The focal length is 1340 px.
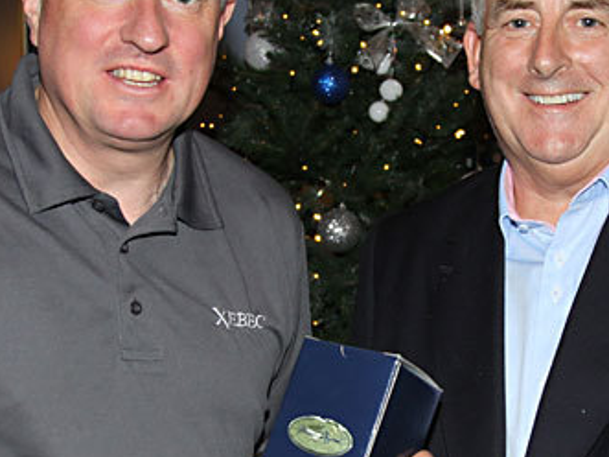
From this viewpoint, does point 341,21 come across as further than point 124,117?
Yes

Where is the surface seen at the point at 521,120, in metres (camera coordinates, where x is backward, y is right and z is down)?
(-1.92, 0.31, -0.15)

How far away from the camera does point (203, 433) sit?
1833mm

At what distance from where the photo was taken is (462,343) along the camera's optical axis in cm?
192

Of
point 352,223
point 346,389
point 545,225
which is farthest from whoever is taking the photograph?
point 352,223

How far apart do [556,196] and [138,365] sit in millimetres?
658

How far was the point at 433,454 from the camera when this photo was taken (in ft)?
6.15

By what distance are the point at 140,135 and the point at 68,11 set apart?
21 cm

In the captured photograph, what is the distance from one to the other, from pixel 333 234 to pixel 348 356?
2.11 meters

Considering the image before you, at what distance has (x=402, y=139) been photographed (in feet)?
13.0

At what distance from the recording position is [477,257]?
2.00 meters

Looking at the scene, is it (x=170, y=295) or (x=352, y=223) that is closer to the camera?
(x=170, y=295)

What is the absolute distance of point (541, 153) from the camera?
1.90 m

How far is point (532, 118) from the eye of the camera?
75.1 inches

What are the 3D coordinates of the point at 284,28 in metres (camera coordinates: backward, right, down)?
(-3.93, -0.06, -0.58)

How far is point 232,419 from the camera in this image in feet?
6.16

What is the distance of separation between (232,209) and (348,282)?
5.78 ft

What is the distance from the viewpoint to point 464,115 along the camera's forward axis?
399 cm

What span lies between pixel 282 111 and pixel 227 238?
192 cm

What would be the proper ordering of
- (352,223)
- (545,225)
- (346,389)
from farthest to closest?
1. (352,223)
2. (545,225)
3. (346,389)

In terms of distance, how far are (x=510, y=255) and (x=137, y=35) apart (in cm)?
64

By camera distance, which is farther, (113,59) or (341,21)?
(341,21)

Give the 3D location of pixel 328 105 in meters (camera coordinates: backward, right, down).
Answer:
(-3.92, 0.07, -0.36)
